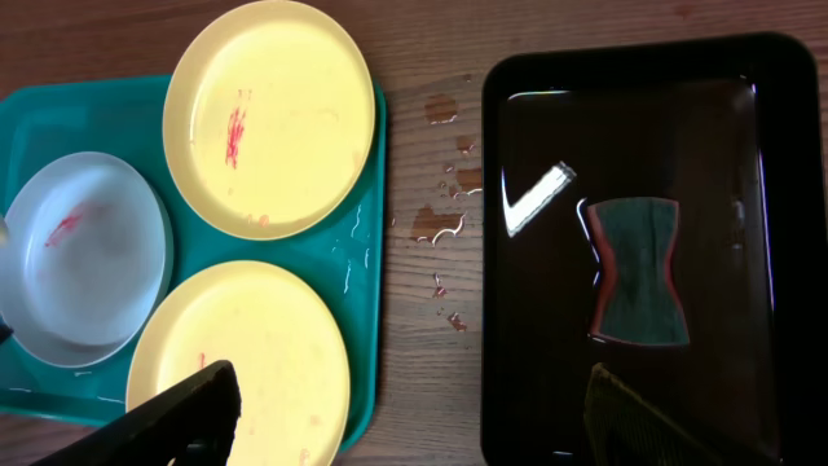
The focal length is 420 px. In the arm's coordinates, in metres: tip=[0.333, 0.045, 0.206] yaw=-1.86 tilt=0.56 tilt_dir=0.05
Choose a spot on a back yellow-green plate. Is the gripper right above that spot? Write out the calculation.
Back yellow-green plate: at (268, 108)
Going straight down, the gripper lands at: (473, 308)
Error right in the picture ~ -0.164 m
Error up in the picture ~ 0.160 m
Picture right, in the arm's axes = (cos(yaw), sin(yaw)) = (cos(-1.86), sin(-1.86)) = (-0.285, -0.958)
Picture up, in the arm's axes = (-sin(yaw), cos(yaw)) = (0.958, -0.285)
Move = error right * picture right + error up * picture up = -0.164 * (-0.285, -0.958) + 0.160 * (0.958, -0.285) = (0.200, 0.112) m
New position = tip + move = (0.333, 0.045) + (0.200, 0.112) = (0.533, 0.157) m
Distance to move = sqrt(0.200**2 + 0.112**2) = 0.229 m
Lined up (within 0.02 m)? 0.229 >= 0.02, so no
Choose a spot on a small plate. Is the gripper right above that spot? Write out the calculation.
Small plate: at (87, 251)
Going straight down, the gripper lands at: (473, 308)
Error right in the picture ~ -0.356 m
Error up in the picture ~ 0.043 m
Picture right, in the arm's axes = (cos(yaw), sin(yaw)) = (cos(-1.86), sin(-1.86)) = (-0.285, -0.958)
Picture up, in the arm's axes = (-sin(yaw), cos(yaw)) = (0.958, -0.285)
Move = error right * picture right + error up * picture up = -0.356 * (-0.285, -0.958) + 0.043 * (0.958, -0.285) = (0.143, 0.329) m
New position = tip + move = (0.333, 0.045) + (0.143, 0.329) = (0.476, 0.374) m
Distance to move = sqrt(0.143**2 + 0.329**2) = 0.359 m
Lined up (within 0.02 m)? 0.359 >= 0.02, so no
